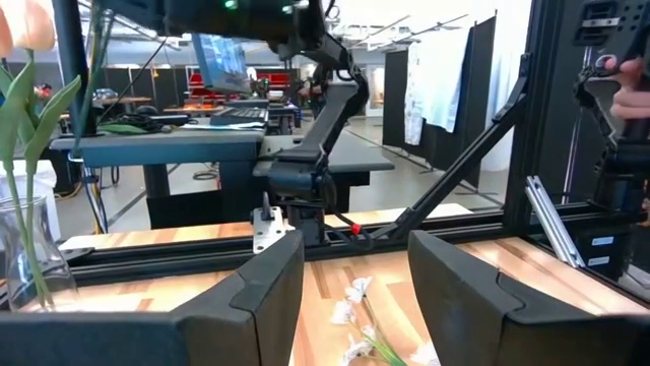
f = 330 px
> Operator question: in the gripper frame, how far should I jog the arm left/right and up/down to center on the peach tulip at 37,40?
Go 25.8 cm to the left and 7.7 cm up.
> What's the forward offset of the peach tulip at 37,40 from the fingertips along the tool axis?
Around 20.5 cm to go.
